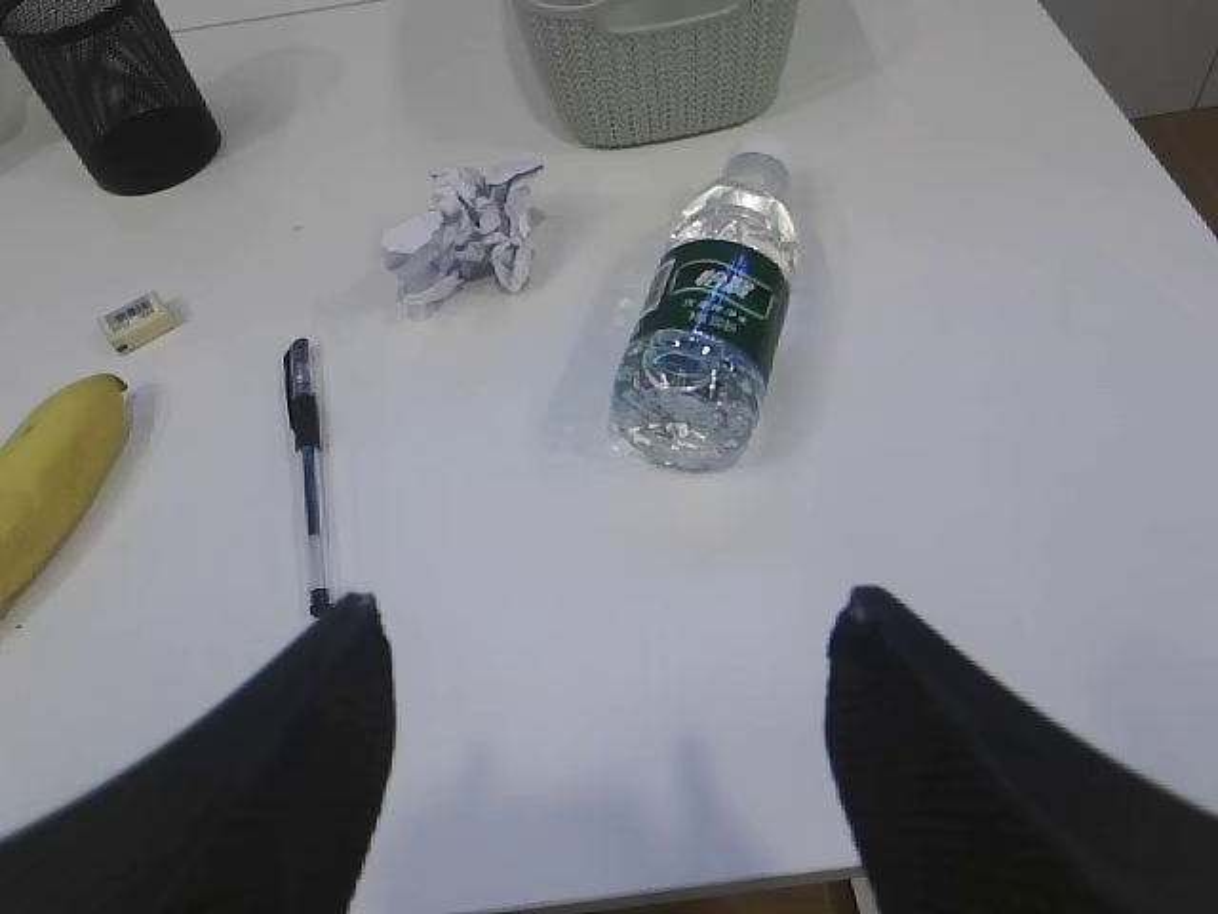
**If we cropped this photo down to only its left half, would the barcode still be in it?
[A] no [B] yes**
B

**If the barcode and the bottle at x=691, y=379 were swept rightward together in the camera's view, which of the barcode or the bottle at x=691, y=379 would be at the back, liable to be bumped from behind?
[A] the bottle [B] the barcode**
B

